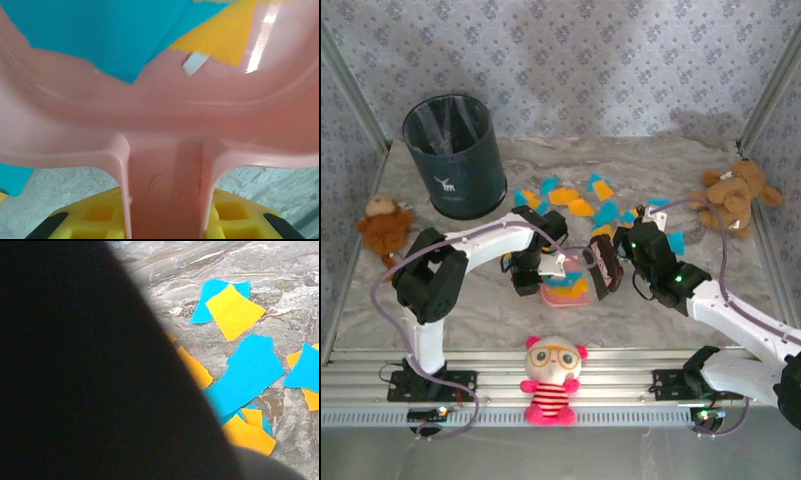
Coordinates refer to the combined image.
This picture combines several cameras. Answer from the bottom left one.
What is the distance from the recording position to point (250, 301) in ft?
1.18

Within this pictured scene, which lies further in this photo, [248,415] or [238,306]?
[238,306]

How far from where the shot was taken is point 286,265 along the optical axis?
365 mm

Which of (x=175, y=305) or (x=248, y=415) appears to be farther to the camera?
(x=175, y=305)

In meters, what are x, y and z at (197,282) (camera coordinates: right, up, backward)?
(0.049, 0.098, -0.423)

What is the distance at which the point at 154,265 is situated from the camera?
49.1cm

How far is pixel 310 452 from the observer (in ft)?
0.78

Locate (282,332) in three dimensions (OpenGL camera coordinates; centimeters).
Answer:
(12.3, 2.8, -31.5)

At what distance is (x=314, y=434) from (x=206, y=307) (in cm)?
20.0

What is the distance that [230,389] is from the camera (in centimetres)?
30.7

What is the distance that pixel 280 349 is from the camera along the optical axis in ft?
1.00

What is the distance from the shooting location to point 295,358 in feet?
0.95

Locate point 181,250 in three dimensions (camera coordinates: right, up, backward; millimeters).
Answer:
(33, 156, -479)

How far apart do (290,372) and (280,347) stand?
32 mm

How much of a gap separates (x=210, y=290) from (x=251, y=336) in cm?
9.7

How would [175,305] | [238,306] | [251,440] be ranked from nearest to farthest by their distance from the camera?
[251,440], [238,306], [175,305]

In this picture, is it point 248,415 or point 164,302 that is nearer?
point 248,415

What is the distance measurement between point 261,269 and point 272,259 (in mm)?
17

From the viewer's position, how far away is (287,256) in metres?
0.37

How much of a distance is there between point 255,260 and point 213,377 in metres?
0.17

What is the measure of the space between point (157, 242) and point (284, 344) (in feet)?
0.99

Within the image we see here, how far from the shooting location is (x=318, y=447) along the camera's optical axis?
0.24 m

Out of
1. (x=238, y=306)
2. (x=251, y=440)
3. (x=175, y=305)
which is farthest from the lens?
(x=175, y=305)
